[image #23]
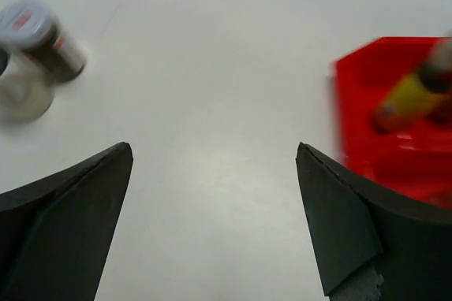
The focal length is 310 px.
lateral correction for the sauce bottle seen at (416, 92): right
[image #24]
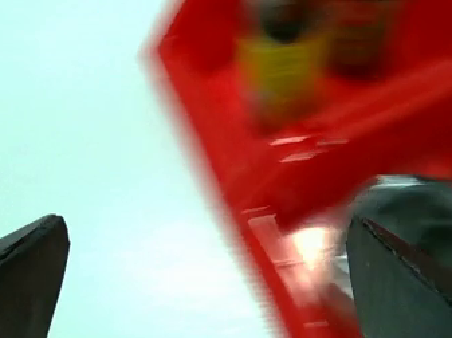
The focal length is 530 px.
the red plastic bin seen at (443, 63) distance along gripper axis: 133 mm
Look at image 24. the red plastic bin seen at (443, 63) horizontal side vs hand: right
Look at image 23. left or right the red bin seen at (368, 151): right
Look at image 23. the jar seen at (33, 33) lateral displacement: 207 mm to the left
